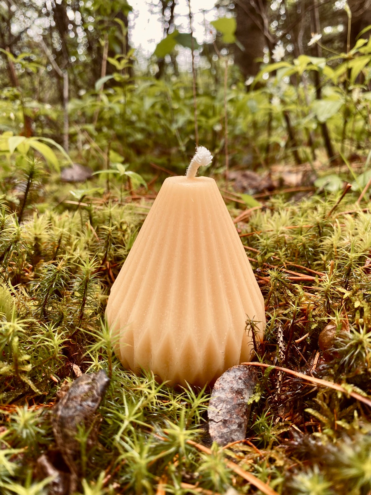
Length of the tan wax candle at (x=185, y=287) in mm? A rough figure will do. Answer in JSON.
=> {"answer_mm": 92}
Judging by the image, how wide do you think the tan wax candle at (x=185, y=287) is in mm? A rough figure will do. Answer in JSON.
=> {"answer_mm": 57}
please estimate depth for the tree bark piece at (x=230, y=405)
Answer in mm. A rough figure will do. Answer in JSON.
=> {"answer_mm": 170}
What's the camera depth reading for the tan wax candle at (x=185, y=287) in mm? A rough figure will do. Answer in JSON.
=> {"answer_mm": 184}
